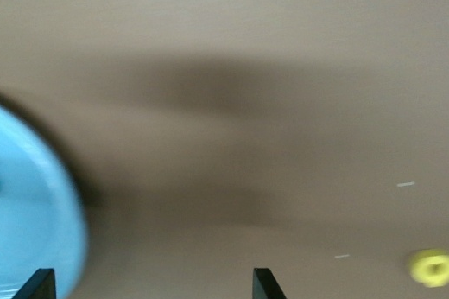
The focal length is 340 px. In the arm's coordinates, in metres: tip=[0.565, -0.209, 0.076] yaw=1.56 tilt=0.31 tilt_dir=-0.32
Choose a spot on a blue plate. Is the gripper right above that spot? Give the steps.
Blue plate: pixel (62, 196)
Where the gripper would land: (172, 193)
Offset right in the image ≈ -0.073 m
Offset up in the image ≈ 0.005 m
Image right, in the arm's axes = (cos(yaw), sin(yaw)) = (cos(1.56), sin(1.56)) = (0.011, 1.000)
Image up, in the arm's axes = (-sin(yaw), cos(yaw)) = (-1.000, 0.011)
Move = offset right × image right + offset up × image up = -0.073 × (0.011, 1.000) + 0.005 × (-1.000, 0.011) = (-0.006, -0.073) m
Target = tip + move = (0.565, -0.209) + (-0.006, -0.073) = (0.559, -0.282) m
Length of the move = √((-0.006)² + (-0.073)²) = 0.073 m
Lined up (within 0.02 m)? 0.073 ≥ 0.02, so no
